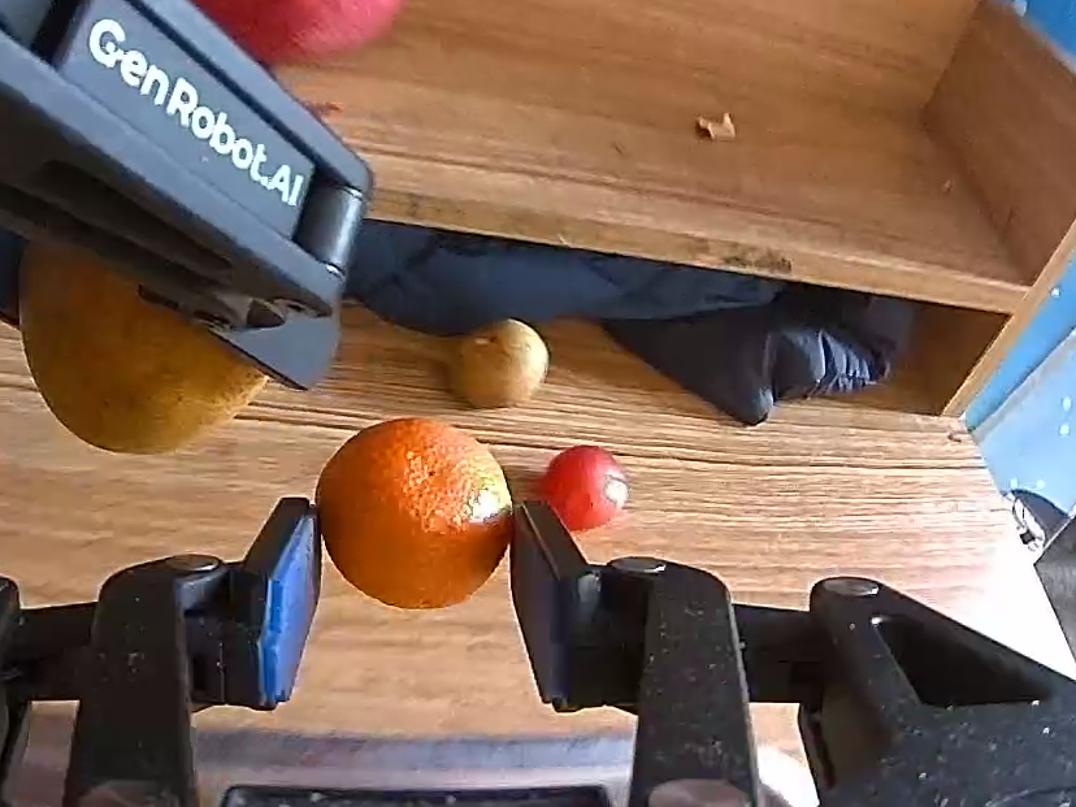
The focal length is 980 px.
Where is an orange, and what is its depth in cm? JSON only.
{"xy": [415, 507], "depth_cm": 13.2}
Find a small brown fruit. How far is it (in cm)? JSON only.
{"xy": [494, 367], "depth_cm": 29.0}
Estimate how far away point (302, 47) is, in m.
0.279
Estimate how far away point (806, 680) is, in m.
0.087
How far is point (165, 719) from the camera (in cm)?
6.7
